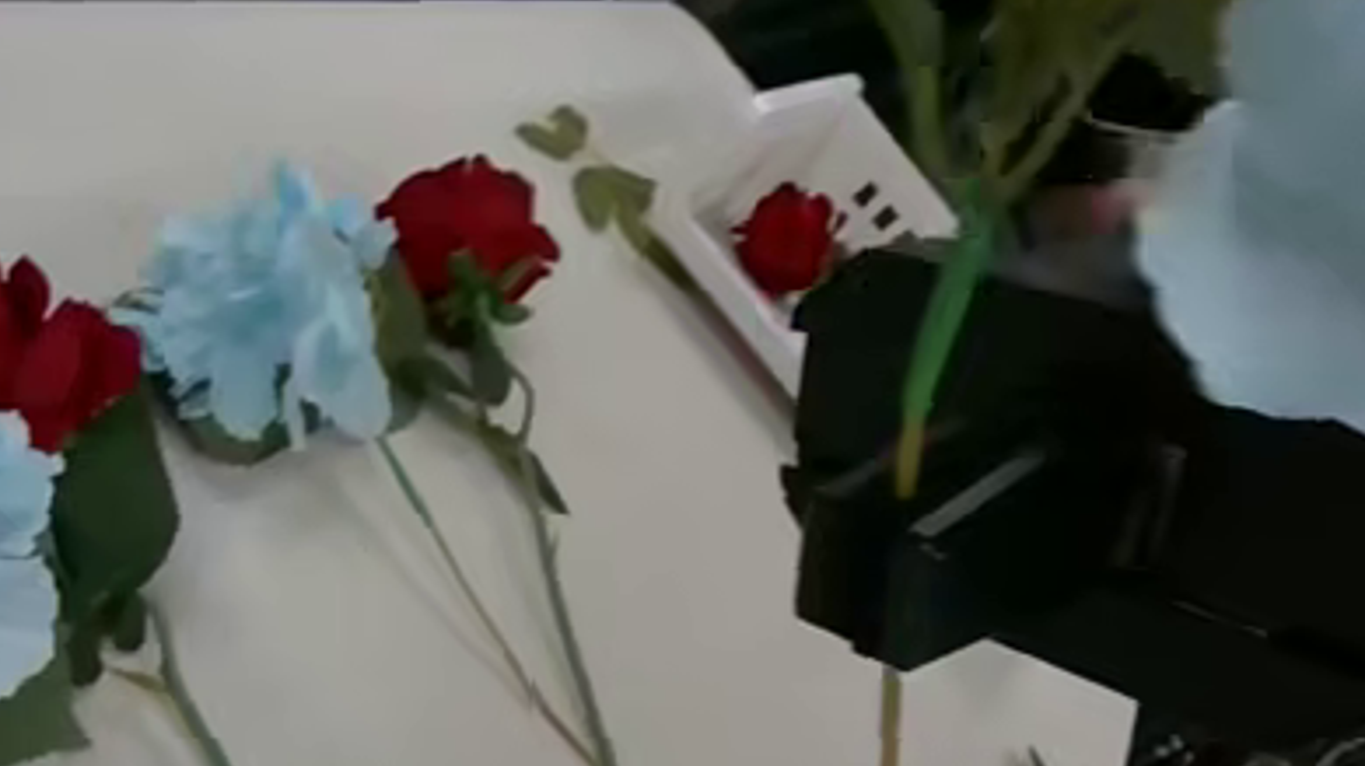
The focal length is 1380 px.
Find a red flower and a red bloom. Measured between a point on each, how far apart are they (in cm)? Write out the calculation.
Red flower: pixel (789, 239), depth ~ 90.6 cm
Red bloom: pixel (488, 215), depth ~ 66.2 cm
Offset in the image plane ~ 16.6 cm
Depth offset = 90.6 - 66.2 = 24.4 cm
Distance = sqrt(offset in the image plane**2 + depth offset**2) = sqrt(16.6**2 + 24.4**2) = 29.5 cm
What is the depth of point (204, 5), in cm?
71.1
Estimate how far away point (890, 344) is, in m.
0.25
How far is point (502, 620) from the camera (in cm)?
60.7
